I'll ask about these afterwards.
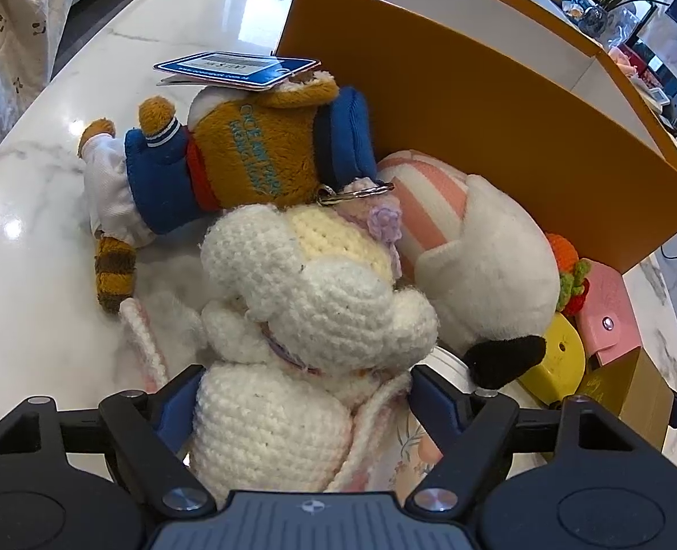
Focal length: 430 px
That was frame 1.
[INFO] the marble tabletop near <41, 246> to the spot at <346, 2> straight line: 0.174 metres.
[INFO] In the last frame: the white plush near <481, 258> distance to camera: 0.169 metres.
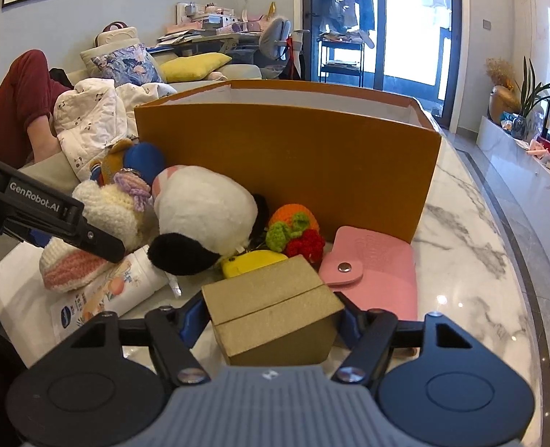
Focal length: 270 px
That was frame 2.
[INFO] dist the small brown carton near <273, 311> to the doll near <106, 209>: 0.165 metres.
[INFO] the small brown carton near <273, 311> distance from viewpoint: 0.108 metres.
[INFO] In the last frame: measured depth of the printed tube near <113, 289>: 0.171 metres.
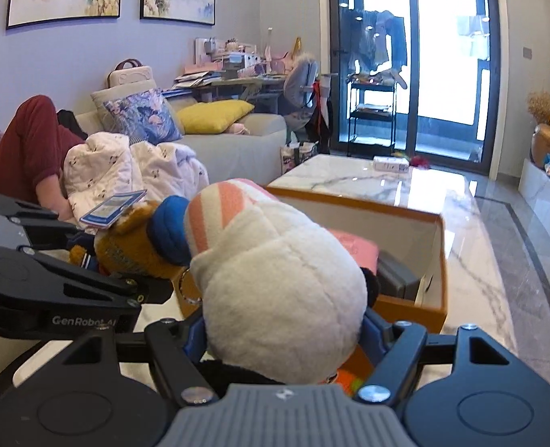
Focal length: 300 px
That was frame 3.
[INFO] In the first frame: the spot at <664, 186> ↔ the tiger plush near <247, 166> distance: 0.246 metres.
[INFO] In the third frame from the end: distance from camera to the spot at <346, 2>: 0.143 metres.
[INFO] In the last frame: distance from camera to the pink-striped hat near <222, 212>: 0.120 metres.
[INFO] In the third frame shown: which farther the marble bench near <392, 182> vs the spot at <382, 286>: The marble bench near <392, 182>.
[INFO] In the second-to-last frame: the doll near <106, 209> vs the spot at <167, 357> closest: The spot at <167, 357>.
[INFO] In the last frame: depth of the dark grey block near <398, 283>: 0.308 metres.
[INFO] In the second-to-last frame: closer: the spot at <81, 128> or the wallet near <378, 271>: The wallet near <378, 271>.
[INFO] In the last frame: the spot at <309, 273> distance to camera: 0.098 metres.
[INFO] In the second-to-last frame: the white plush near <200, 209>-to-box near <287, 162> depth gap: 0.035 metres.
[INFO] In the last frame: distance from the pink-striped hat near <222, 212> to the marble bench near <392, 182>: 0.839 metres.
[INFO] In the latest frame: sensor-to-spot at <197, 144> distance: 1.407 metres.
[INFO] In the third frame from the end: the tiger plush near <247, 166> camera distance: 0.149 metres.
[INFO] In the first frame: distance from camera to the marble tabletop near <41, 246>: 0.167 metres.
